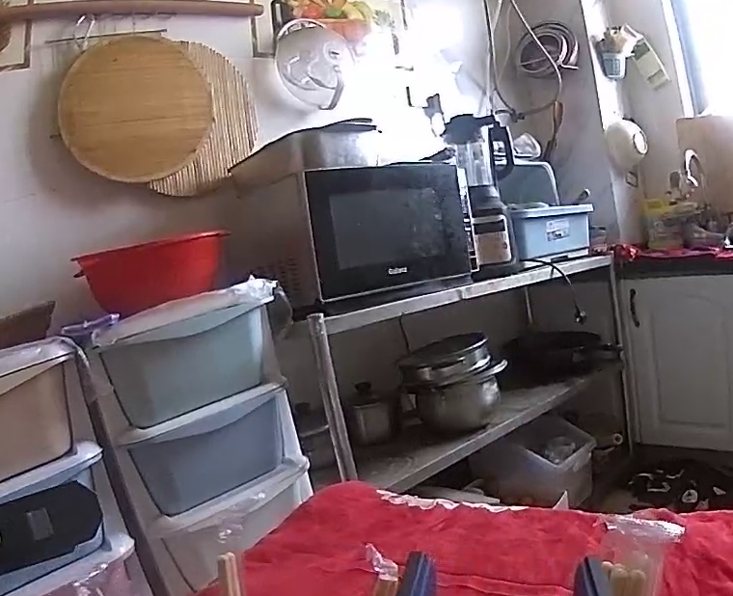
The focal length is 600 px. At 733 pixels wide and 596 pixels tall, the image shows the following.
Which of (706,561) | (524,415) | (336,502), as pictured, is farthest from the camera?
(524,415)

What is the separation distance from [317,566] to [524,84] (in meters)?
2.042

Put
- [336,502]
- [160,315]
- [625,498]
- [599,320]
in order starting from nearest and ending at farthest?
[336,502], [160,315], [625,498], [599,320]

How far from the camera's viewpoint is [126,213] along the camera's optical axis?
4.077ft

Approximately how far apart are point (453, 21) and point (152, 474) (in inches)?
70.19

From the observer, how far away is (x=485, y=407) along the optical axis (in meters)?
1.381

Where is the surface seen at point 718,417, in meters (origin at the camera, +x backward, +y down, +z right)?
(-1.640, 0.353, 1.126)

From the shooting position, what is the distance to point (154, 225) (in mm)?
1286

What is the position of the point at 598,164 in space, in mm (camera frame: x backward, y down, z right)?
(-2106, -539, 847)

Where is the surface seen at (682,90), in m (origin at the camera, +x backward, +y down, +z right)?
(-2.081, -0.919, 1.209)

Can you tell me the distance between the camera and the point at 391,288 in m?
1.218

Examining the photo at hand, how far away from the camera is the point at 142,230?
1.268 meters

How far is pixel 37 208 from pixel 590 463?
1.604m

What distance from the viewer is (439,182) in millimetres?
1300

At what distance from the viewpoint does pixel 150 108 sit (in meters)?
1.251

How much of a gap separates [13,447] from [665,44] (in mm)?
2529

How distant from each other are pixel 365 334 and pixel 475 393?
1.309ft

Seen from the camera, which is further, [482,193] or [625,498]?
[625,498]

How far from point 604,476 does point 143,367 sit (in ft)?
4.705

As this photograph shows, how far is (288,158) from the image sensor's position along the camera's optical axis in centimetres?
118.9

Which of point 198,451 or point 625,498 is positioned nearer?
point 198,451

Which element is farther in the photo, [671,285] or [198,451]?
[671,285]

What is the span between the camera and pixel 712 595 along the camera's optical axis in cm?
34.3
